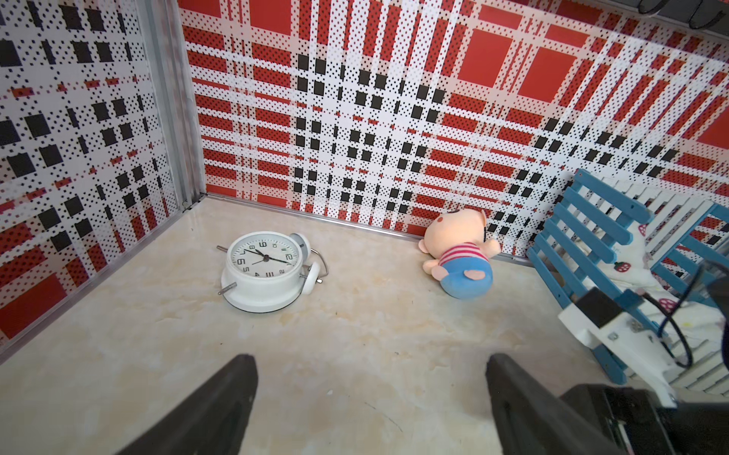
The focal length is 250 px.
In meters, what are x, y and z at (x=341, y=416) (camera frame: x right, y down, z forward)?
(-0.029, 0.192, 0.274)

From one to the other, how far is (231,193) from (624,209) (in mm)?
752

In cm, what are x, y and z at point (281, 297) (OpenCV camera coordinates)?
(-12.0, 9.4, 35.3)

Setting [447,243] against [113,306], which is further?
[447,243]

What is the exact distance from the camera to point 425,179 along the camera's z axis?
565 mm

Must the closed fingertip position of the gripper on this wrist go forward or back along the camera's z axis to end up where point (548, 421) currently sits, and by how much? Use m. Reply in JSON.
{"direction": "back", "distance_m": 0.033}

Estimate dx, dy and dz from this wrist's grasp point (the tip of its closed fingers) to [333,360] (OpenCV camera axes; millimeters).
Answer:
(-44, 108, 224)

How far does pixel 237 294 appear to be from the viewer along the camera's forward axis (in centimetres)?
33.7

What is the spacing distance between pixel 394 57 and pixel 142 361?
1.727 feet

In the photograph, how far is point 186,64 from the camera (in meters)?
0.451

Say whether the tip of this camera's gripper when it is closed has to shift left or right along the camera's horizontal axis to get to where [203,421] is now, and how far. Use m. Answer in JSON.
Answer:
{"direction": "left", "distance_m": 0.047}

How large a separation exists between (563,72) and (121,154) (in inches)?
29.04

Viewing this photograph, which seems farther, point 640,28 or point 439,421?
point 640,28

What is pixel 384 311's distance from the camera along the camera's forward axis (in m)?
0.396

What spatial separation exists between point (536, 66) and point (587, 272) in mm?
349

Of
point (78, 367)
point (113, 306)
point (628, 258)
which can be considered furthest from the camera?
point (628, 258)

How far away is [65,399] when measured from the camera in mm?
238

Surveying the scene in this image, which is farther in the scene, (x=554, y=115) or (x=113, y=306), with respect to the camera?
(x=554, y=115)

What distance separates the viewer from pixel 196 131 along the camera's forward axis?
1.690ft

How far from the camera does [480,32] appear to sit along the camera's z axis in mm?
417

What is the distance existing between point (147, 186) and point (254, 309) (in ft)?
1.059

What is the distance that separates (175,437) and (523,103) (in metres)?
0.588

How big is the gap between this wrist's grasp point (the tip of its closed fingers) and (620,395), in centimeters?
22.0

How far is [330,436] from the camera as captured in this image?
258 mm

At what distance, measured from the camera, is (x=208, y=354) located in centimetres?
29.4

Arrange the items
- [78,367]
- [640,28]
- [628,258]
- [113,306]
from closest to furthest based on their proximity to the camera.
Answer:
[78,367] < [113,306] < [640,28] < [628,258]

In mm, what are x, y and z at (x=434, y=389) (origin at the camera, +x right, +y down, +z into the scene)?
(82, 191, 317)
